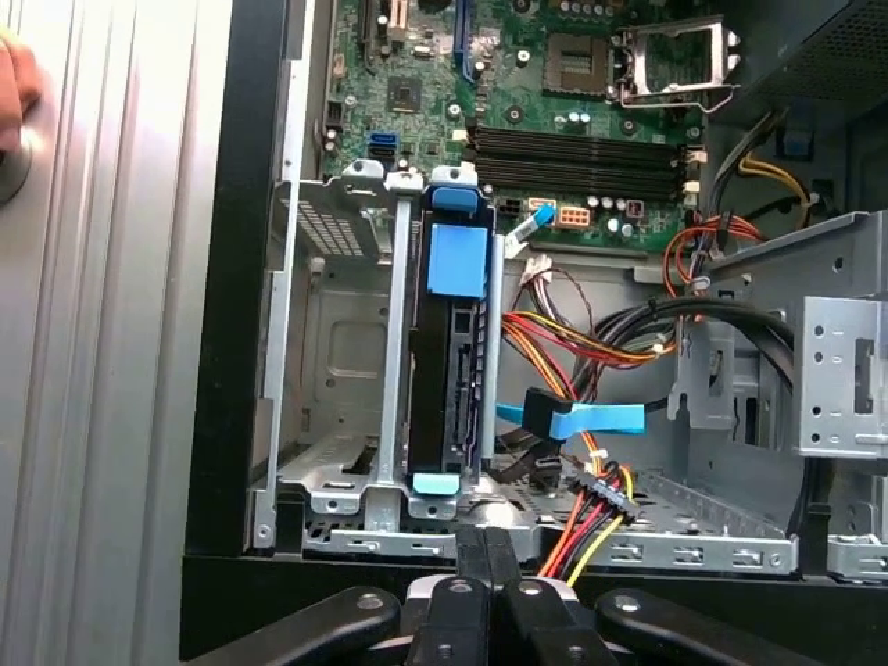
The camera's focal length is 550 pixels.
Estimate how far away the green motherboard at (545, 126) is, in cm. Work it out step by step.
Physical span ≈ 24.5 cm
Edge pixels: (325, 126), (702, 126)
Span in the image = 702 − 325 = 377 px
Depth = focal length × physical span ÷ span in the image = 550 × 24.5 ÷ 377 = 35.7 cm
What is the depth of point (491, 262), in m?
0.22
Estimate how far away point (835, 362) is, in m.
0.21
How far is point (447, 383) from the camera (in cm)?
20.8
